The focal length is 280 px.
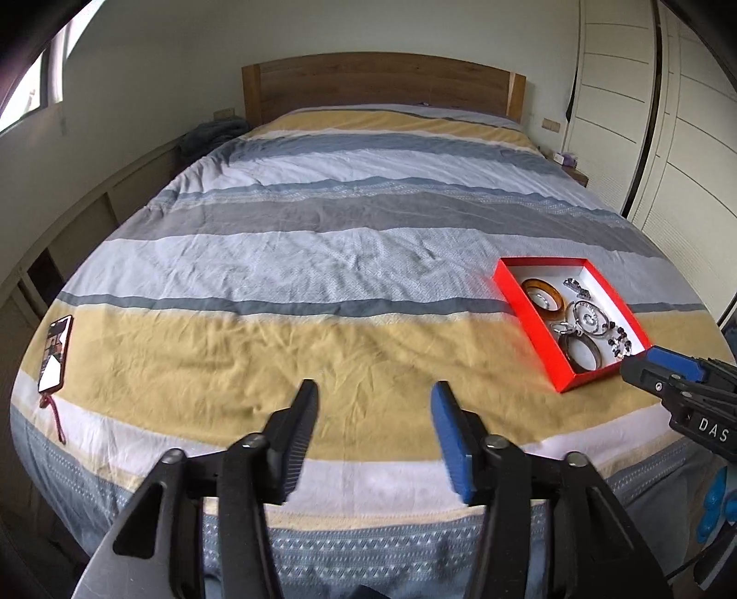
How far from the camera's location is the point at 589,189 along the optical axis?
4.710ft

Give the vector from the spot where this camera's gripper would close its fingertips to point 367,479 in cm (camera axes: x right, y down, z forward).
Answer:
(-0.6, 10.5, 8.0)

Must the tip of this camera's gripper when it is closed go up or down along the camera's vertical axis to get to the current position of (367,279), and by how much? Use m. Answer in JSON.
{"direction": "up", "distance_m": 0.081}

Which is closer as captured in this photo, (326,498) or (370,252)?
(326,498)

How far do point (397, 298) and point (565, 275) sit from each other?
0.311 m

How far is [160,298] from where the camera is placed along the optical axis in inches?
13.18

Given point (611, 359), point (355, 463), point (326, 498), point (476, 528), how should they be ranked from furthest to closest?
point (611, 359) > point (355, 463) > point (326, 498) > point (476, 528)

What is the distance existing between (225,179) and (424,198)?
0.599 metres

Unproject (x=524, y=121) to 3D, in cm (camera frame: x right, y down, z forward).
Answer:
(108.3, -139.6, 150.5)

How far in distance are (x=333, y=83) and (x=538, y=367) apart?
185.4 cm

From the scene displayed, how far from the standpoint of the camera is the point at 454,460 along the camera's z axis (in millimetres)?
76

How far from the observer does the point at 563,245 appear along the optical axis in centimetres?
47.2

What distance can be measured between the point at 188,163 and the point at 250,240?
1.544m

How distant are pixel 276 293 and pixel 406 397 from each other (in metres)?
0.216

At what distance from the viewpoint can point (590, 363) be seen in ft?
0.951

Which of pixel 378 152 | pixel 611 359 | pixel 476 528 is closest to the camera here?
pixel 476 528

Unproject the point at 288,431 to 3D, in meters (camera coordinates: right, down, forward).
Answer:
(-0.027, 0.036, 0.078)

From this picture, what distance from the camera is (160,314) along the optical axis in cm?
31.3

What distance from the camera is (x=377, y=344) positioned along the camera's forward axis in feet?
1.013

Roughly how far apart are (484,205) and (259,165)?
2.373 feet

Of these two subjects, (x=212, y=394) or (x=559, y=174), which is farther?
(x=559, y=174)

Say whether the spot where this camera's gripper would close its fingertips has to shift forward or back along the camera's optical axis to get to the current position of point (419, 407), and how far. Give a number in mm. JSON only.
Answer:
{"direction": "forward", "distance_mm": 122}

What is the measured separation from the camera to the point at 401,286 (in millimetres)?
376

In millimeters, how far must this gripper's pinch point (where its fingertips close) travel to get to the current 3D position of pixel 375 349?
173

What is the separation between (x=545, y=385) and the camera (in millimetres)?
269

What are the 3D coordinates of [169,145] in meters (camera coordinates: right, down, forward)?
(-1.277, -1.047, 1.180)

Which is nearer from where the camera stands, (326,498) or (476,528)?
(476,528)
